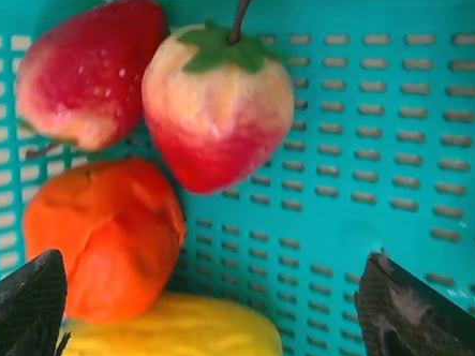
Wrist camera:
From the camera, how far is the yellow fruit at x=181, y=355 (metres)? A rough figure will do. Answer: 0.18 m.
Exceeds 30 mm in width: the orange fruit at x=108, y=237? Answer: Yes.
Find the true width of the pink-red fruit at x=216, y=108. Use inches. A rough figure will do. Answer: 2 in.
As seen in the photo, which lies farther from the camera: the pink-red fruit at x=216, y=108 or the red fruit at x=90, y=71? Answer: The red fruit.
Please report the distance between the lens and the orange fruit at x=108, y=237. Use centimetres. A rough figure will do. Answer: 17 cm.
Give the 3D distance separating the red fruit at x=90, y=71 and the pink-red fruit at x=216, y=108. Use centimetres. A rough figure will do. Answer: 6 cm.
